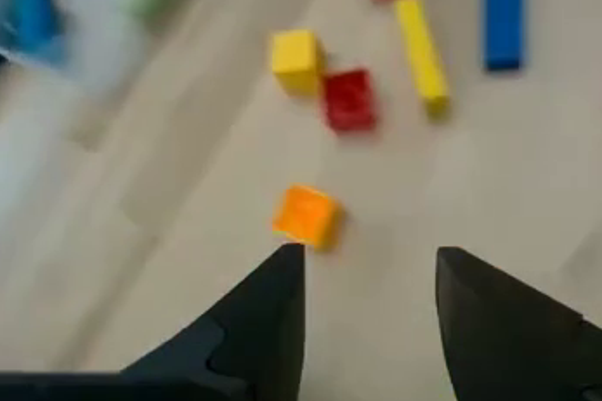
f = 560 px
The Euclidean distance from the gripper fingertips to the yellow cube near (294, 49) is 27.9 cm.
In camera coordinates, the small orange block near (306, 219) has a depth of 33.8 cm.
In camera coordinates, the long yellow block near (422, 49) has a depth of 34.7 cm.
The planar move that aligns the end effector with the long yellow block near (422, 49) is 6.1 cm right and 0.9 cm up.
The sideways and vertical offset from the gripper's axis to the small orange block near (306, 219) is 1.0 cm left and 8.6 cm down.
